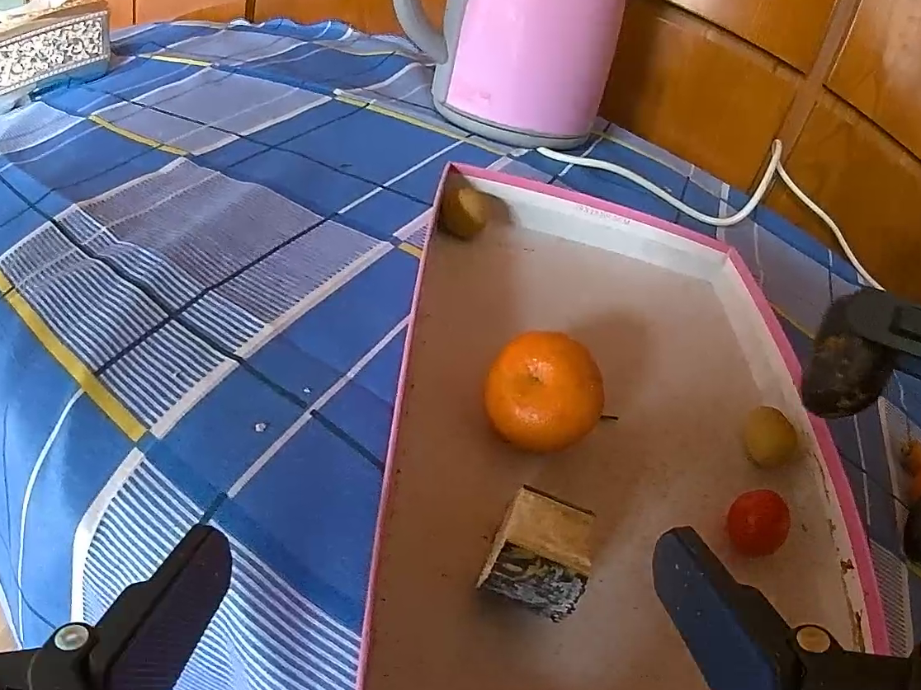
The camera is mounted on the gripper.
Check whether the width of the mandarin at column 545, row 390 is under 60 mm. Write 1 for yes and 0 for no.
1
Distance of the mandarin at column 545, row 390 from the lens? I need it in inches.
6.3 in
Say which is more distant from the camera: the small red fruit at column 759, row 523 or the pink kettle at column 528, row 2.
the pink kettle
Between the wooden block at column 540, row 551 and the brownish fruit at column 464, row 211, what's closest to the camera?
the wooden block
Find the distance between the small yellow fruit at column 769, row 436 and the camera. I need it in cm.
18.7 cm
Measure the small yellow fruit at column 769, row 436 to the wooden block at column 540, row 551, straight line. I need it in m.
0.136 m
